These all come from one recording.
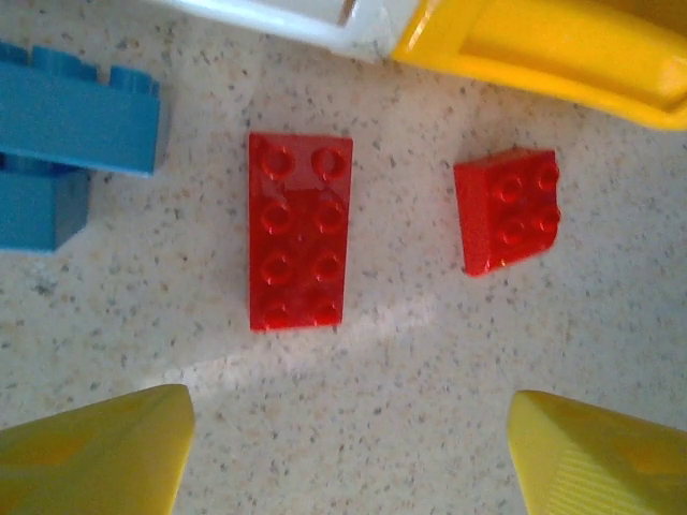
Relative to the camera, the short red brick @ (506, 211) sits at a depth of 151 millimetres.
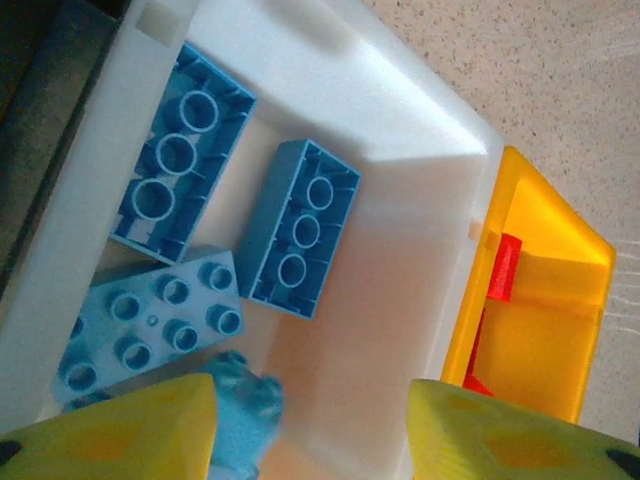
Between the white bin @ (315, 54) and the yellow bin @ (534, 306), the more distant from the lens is the yellow bin.
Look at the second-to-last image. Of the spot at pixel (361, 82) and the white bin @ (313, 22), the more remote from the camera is the spot at pixel (361, 82).
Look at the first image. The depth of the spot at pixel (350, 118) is 145 millimetres.
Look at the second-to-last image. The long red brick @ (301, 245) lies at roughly 129 millimetres from the camera.
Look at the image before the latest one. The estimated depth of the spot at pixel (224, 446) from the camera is 169 millimetres.
